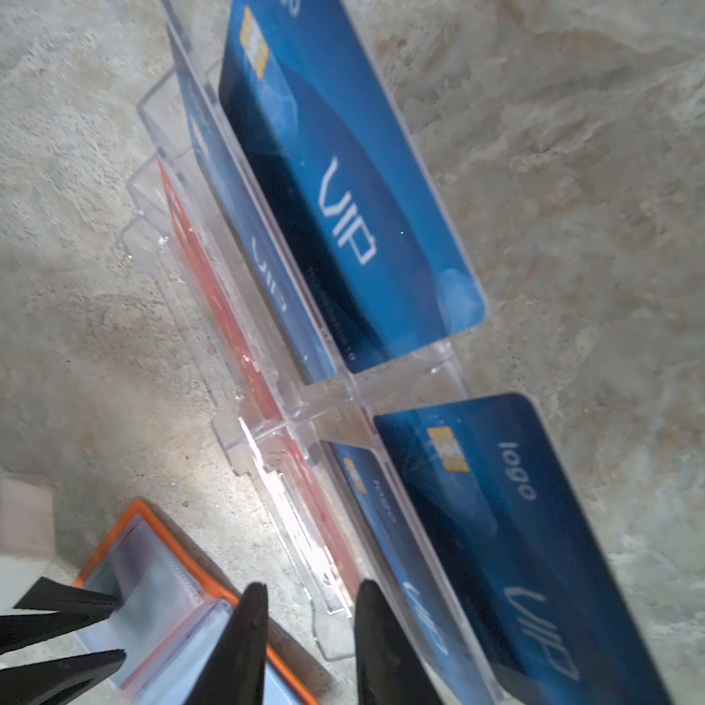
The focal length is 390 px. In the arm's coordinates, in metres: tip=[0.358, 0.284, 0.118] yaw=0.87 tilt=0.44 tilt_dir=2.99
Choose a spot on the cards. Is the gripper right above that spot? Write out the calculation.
Cards: pixel (346, 183)
Spot straight below the gripper: (350, 470)
Gap right in the image ~ 0.010 m
Gap up in the image ~ 0.090 m
Image right, in the arm's axes = (cos(yaw), sin(yaw)) = (cos(0.87), sin(0.87)) = (0.645, 0.764)
Image up, in the arm's axes = (-sin(yaw), cos(yaw)) = (-0.764, 0.645)
Move = gap right * image right + gap up * image up = 0.010 * (0.645, 0.764) + 0.090 * (-0.764, 0.645) = (-0.062, 0.066) m
New position = tip + move = (0.358, 0.284) + (-0.062, 0.066) = (0.296, 0.350) m
Distance to move = sqrt((-0.062)**2 + 0.066**2) = 0.091 m
Lined up (within 0.02 m)? 0.091 >= 0.02, so no
